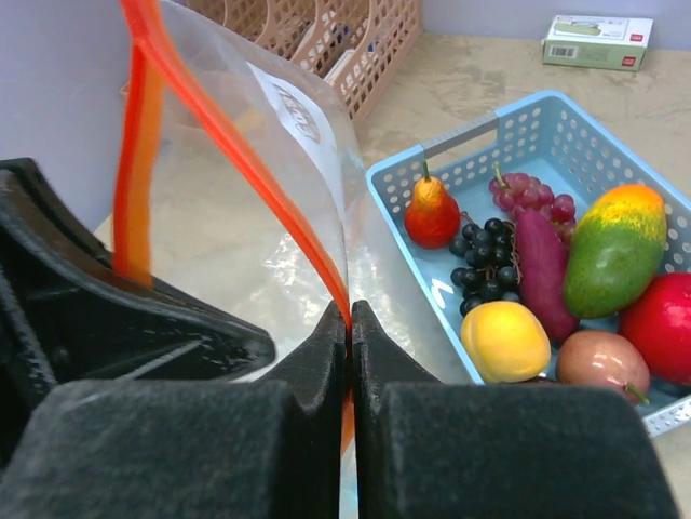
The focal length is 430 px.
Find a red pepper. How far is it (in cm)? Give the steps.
Pixel: (661, 324)
Edge pixels: (654, 279), (654, 375)
Apparent size = 375 - 279 = 96 px
Physical size ≈ 7.0 cm
Depth = focal length * physical size / apparent size = 430 * 7.0 / 96 = 31.4 cm
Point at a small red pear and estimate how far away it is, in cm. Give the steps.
Pixel: (432, 212)
Edge pixels: (421, 247), (444, 186)
Apparent size = sqrt((444 - 421)^2 + (247 - 186)^2) = 65 px
Physical size ≈ 6.4 cm
Depth = focal length * physical size / apparent size = 430 * 6.4 / 65 = 42.3 cm
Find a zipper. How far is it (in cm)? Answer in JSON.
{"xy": [248, 162], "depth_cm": 10.3}
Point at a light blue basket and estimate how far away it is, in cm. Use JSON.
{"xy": [518, 124], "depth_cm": 42.3}
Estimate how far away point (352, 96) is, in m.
0.531
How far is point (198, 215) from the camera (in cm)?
55.4
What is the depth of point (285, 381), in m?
0.080
